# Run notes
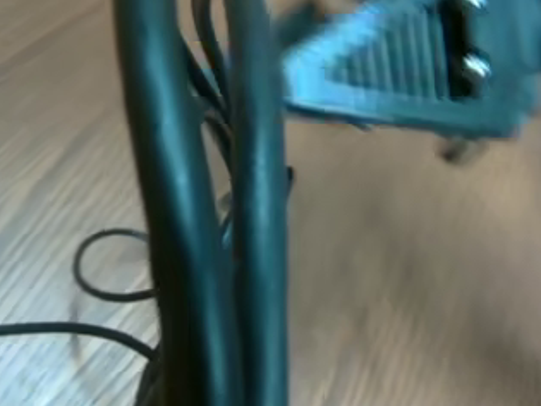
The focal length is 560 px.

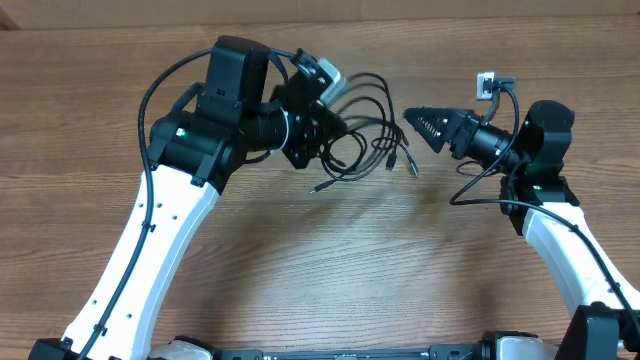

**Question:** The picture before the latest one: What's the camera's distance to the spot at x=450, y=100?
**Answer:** About 7.1 in

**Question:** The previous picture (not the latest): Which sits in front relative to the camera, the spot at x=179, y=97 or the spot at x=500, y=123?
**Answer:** The spot at x=179, y=97

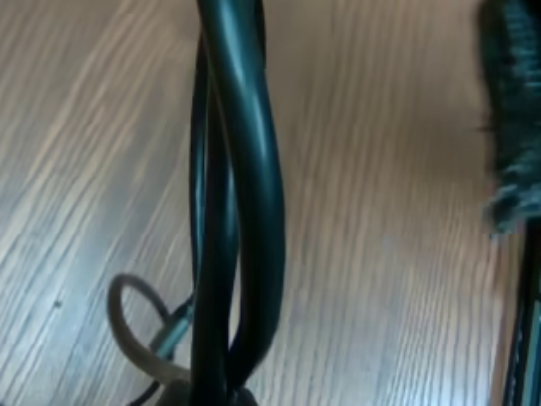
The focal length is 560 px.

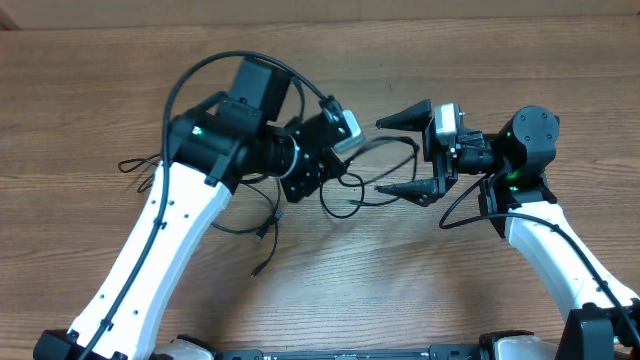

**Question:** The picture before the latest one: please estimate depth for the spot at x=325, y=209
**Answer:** About 16.6 in

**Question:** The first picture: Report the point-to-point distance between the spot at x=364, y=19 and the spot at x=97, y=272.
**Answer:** About 12.1 in

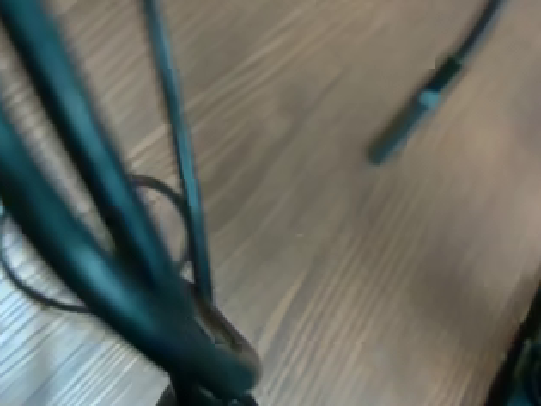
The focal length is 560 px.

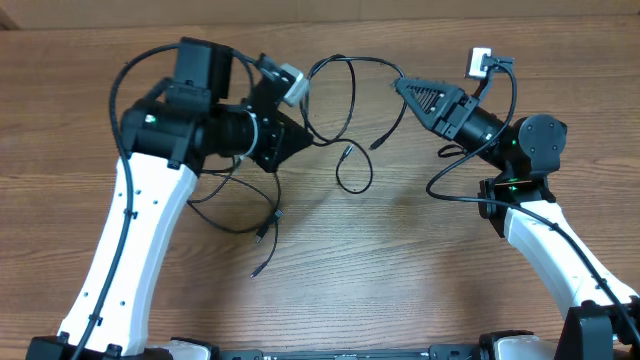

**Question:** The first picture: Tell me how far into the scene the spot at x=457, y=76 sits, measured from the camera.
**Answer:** About 7.2 in

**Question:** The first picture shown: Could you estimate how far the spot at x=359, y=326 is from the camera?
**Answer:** About 18.4 in

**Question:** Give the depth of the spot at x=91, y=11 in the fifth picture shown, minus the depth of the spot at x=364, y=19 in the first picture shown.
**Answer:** 10.4 in

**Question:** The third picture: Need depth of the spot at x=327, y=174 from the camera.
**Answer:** About 16.9 in

